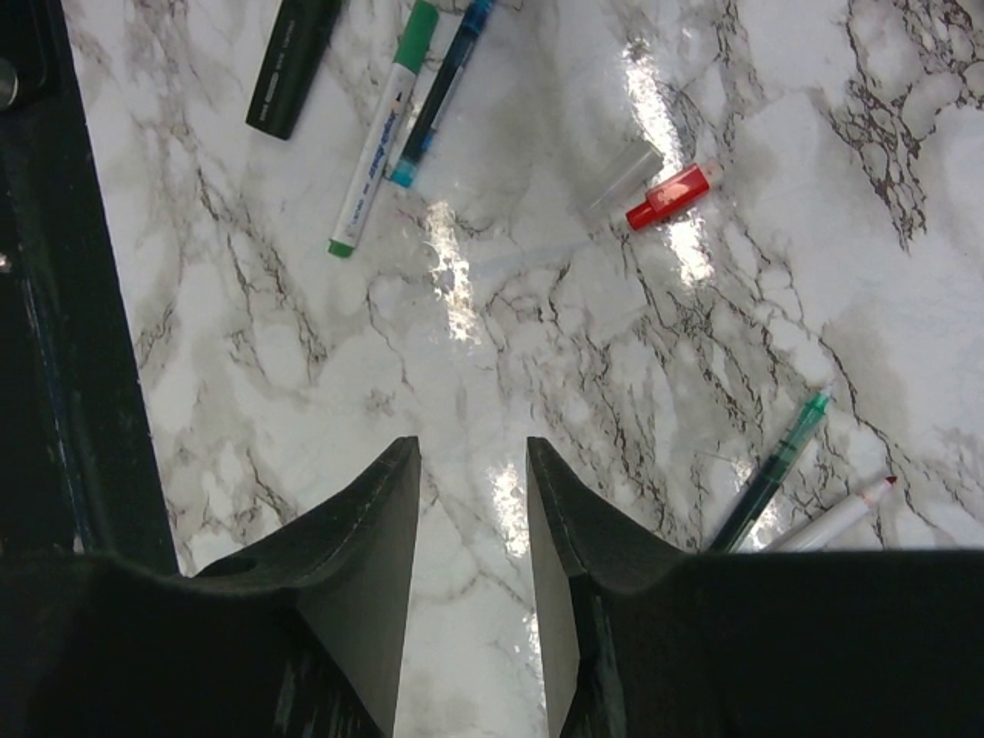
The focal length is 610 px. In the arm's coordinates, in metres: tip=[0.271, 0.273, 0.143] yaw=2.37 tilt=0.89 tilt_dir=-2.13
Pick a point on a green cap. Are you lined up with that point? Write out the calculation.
Green cap: at (422, 23)
Where the gripper would land if lowered straight down: (552, 413)
Offset right in the image: about -0.057 m
Offset up in the image: about 0.178 m
Image right, in the arm's axes = (cos(yaw), sin(yaw)) = (cos(2.37), sin(2.37)) = (-0.717, 0.697)
Image up, in the arm's axes = (-sin(yaw), cos(yaw)) = (-0.697, -0.717)
Move = offset right * image right + offset up * image up = -0.057 * (-0.717, 0.697) + 0.178 * (-0.697, -0.717) = (-0.083, -0.167) m
New position = tip + move = (0.271, 0.273) + (-0.083, -0.167) = (0.188, 0.106) m
Distance to move = sqrt((-0.083)^2 + (-0.167)^2) = 0.186 m
Lined up (within 0.02 m)? 0.186 >= 0.02, so no
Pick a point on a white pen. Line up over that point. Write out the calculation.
White pen: at (855, 506)
Where the gripper would land if lowered straight down: (552, 413)
Offset right in the image: about 0.120 m
Offset up in the image: about -0.035 m
Image right, in the arm's axes = (cos(yaw), sin(yaw)) = (cos(2.37), sin(2.37)) = (-0.717, 0.697)
Image up, in the arm's axes = (-sin(yaw), cos(yaw)) = (-0.697, -0.717)
Move = offset right * image right + offset up * image up = 0.120 * (-0.717, 0.697) + (-0.035) * (-0.697, -0.717) = (-0.062, 0.109) m
New position = tip + move = (0.271, 0.273) + (-0.062, 0.109) = (0.209, 0.382) m
Distance to move = sqrt((-0.062)^2 + 0.109^2) = 0.125 m
Lined up before moving (within 0.02 m)? 0.125 >= 0.02, so no
